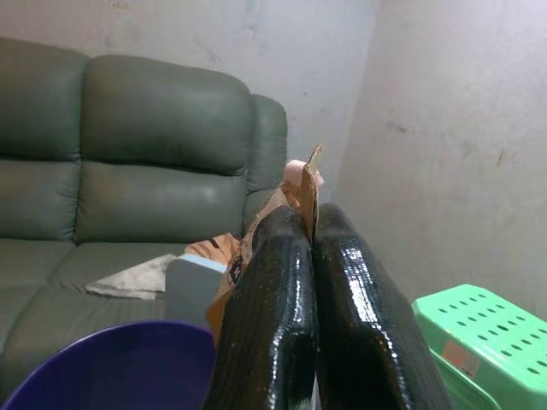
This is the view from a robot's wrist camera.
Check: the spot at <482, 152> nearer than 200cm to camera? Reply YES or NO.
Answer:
YES
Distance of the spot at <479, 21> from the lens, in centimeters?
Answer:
roughly 96.9cm
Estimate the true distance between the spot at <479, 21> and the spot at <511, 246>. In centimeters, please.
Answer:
roughly 63.0cm
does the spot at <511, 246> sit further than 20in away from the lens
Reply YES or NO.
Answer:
YES
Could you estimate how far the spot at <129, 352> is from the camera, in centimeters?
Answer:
roughly 49.6cm
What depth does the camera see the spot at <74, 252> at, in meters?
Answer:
roughly 0.945m
